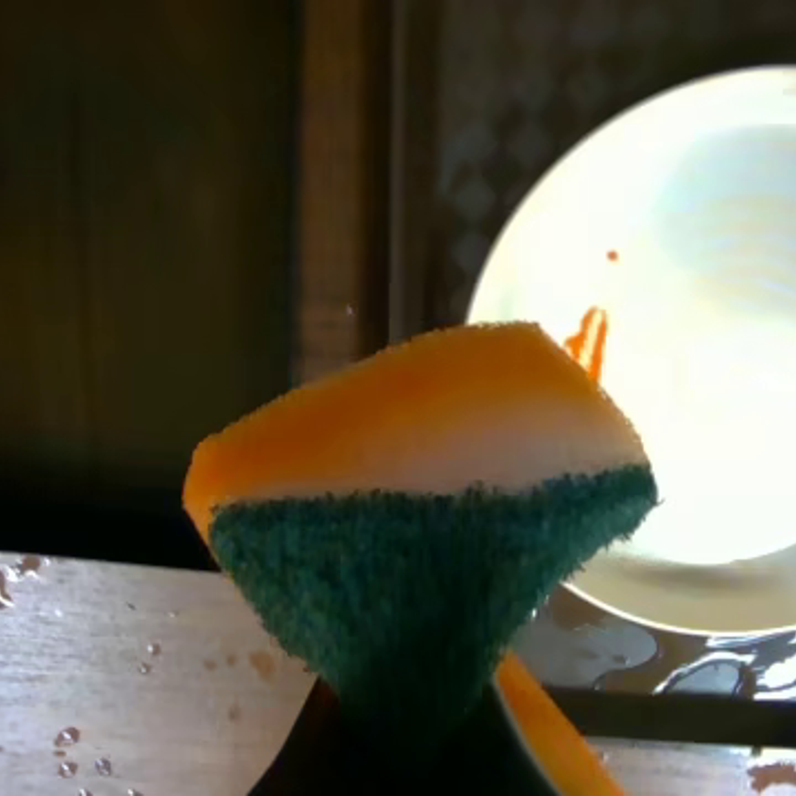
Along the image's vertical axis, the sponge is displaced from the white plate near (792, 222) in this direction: down.
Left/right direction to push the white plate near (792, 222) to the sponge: left.
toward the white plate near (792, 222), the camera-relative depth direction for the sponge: farther
